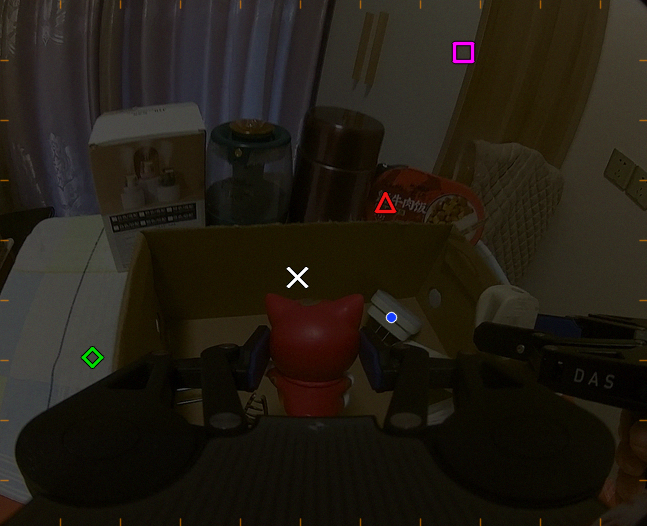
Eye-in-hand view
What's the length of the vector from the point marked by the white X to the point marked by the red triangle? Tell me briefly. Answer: About 0.220m apart.
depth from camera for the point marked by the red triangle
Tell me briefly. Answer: Estimated at 0.462m.
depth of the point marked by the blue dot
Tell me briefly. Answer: Somewhere near 0.323m.
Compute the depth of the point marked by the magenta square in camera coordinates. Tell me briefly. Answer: 0.419m from the camera.
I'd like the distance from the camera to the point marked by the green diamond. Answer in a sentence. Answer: I'd estimate 0.249m.
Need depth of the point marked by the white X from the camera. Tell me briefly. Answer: Roughly 0.315m from the viewpoint.
